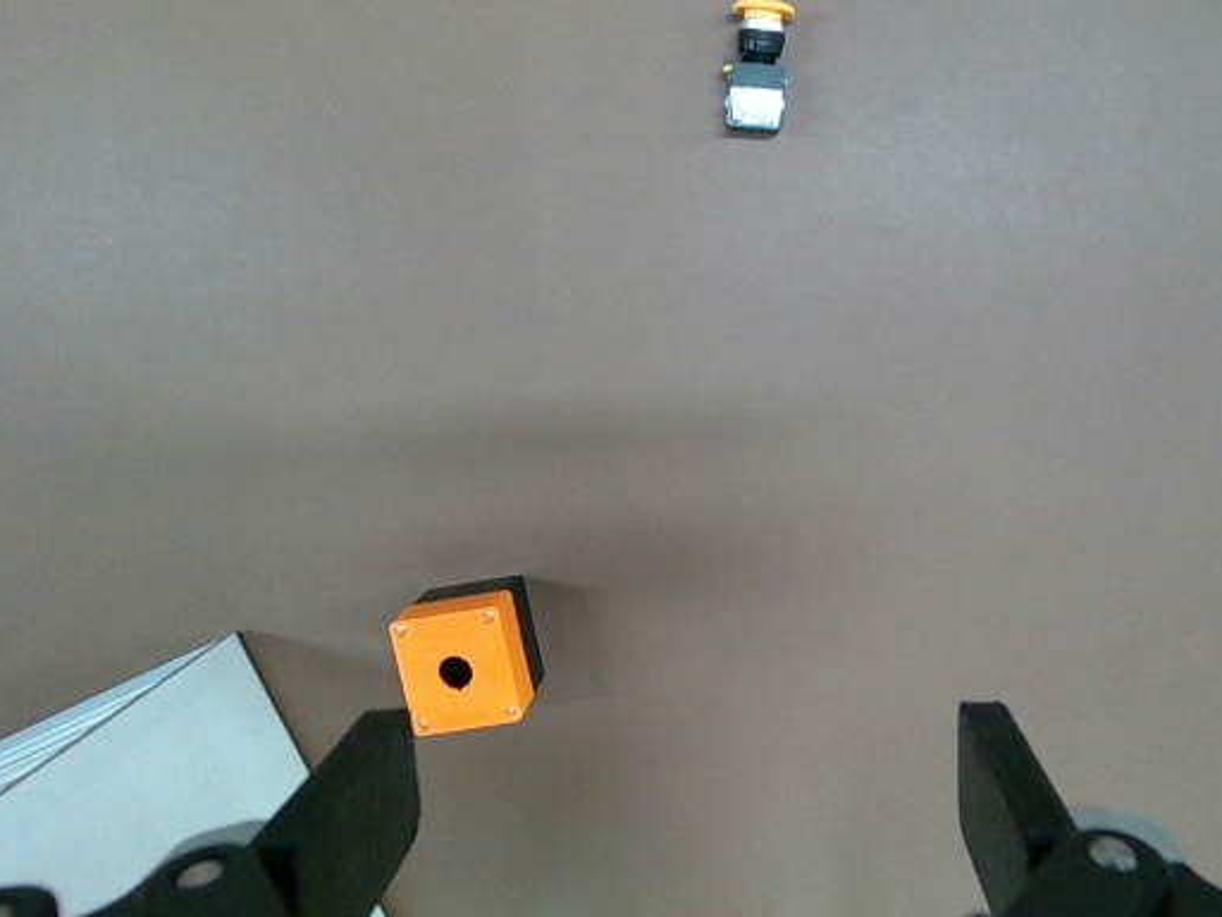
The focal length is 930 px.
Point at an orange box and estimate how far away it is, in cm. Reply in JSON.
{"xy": [466, 657], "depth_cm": 58.4}
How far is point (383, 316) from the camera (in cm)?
62.1
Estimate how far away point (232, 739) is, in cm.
60.1
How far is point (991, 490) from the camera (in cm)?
62.5
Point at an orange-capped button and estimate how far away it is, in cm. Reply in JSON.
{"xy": [757, 70], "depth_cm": 56.5}
